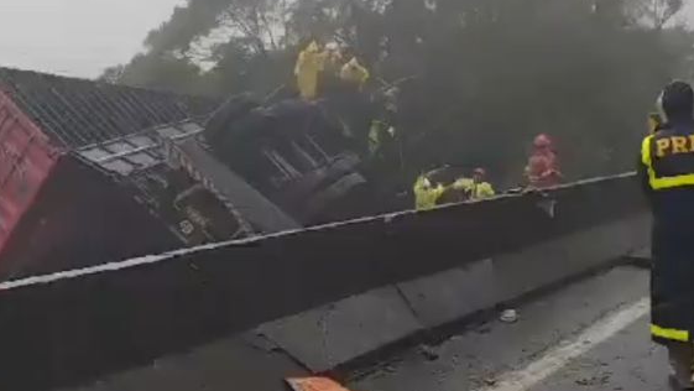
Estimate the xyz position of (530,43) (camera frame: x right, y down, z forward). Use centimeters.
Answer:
(585, -485, 4227)

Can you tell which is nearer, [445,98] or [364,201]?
[364,201]

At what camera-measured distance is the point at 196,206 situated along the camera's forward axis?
59.8 feet

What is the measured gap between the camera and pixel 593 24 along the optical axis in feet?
147

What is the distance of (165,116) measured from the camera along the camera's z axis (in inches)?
819

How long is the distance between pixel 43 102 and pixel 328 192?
514 centimetres

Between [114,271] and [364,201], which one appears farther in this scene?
[364,201]

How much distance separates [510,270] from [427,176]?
13.8 meters

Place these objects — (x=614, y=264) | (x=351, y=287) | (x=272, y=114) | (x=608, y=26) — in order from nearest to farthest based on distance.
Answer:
(x=351, y=287), (x=614, y=264), (x=272, y=114), (x=608, y=26)

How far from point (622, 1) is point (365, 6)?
12514mm

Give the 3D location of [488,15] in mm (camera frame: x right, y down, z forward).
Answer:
(4533, -5792, 42426)

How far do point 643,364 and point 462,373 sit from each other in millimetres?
1231

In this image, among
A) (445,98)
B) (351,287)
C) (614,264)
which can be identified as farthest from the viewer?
(445,98)

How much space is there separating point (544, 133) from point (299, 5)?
8.93 metres

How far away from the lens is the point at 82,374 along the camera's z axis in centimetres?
549

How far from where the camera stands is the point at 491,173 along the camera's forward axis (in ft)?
126

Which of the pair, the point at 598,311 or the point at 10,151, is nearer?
the point at 598,311

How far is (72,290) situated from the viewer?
544 centimetres

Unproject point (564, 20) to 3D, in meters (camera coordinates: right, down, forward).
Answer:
(7.10, -5.71, 43.13)

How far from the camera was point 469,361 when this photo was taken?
8127 mm

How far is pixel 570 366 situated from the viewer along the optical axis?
26.5ft

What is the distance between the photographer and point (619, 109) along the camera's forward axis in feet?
142

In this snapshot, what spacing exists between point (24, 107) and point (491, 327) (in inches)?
383
